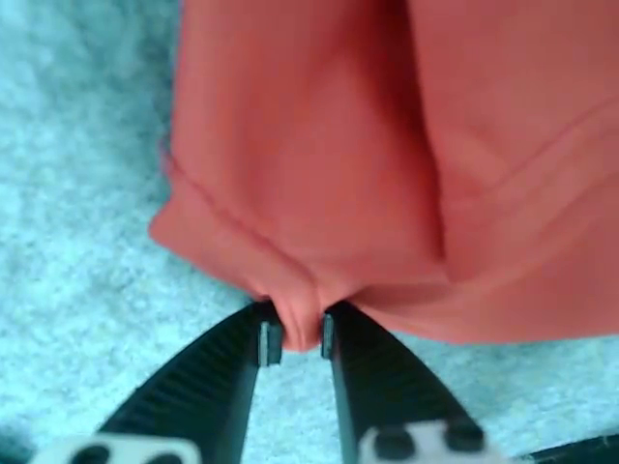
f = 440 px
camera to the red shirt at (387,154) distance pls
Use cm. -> Approximately 8.7 cm
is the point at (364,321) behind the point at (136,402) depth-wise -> Yes
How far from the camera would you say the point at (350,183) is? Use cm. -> Approximately 9.0 cm
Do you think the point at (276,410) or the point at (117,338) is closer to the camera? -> The point at (117,338)
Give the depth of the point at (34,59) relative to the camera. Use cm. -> Approximately 6.8 cm
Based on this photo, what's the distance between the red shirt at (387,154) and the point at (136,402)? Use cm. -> Approximately 7.0 cm
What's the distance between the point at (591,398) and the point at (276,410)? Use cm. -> Approximately 14.3 cm
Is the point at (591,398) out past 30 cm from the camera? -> No
